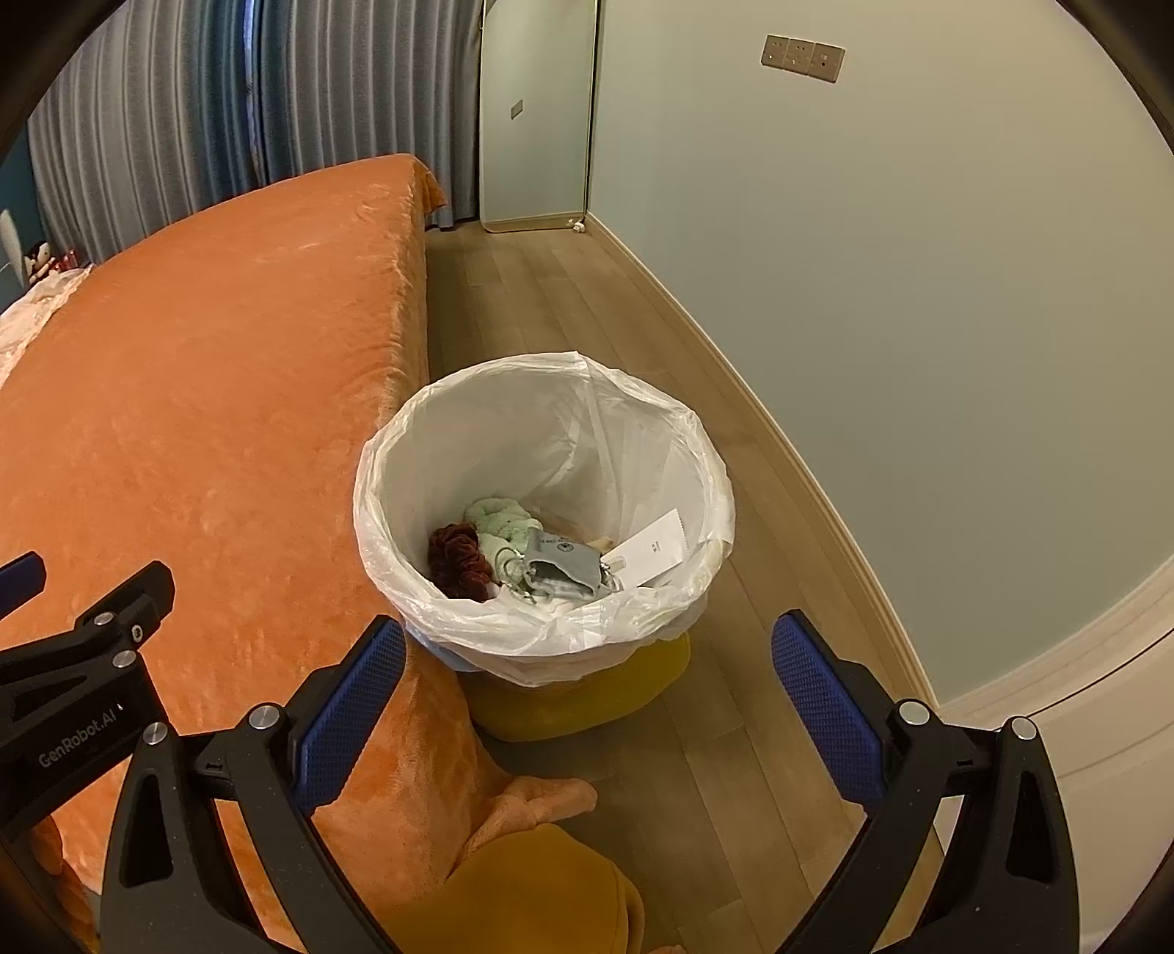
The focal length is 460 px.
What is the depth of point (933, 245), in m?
0.508
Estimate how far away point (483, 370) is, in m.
0.357
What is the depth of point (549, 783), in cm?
37.0
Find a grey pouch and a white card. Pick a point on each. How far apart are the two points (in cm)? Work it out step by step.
Grey pouch: at (560, 568), depth ≈ 36.3 cm
White card: at (658, 548), depth ≈ 37.2 cm
Offset in the image plane ≈ 8.2 cm
Depth offset = 37.2 − 36.3 = 0.9 cm
Total distance = √(offset in the image plane² + depth offset²) = √(8.2² + 0.9²) = 8.2 cm
